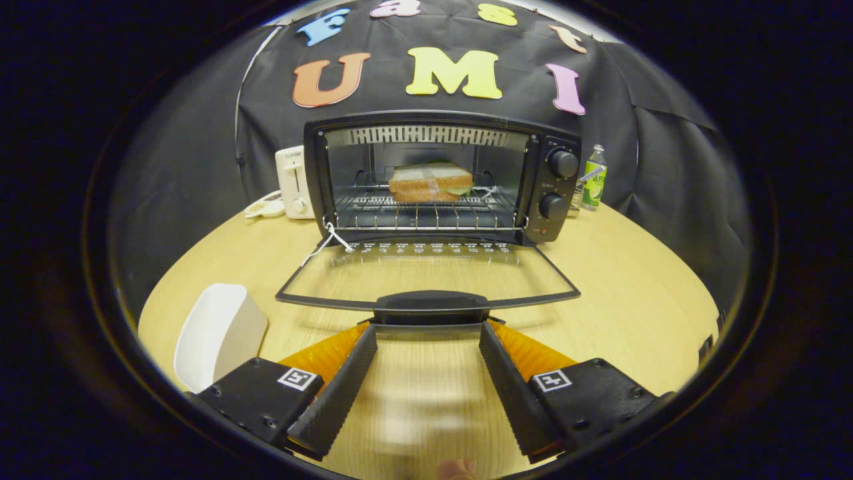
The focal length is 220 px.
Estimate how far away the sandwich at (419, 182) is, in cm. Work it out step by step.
Physical span ≈ 10.1 cm
Edges: (389, 183), (472, 181)
Span in pixels = sqrt((472 - 389)^2 + (183 - 181)^2) = 83 px
Depth = focal length * physical span / span in pixels = 220 * 10.1 / 83 = 26.8 cm
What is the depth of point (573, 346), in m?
0.152
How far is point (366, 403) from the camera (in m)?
0.115
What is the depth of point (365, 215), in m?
0.290
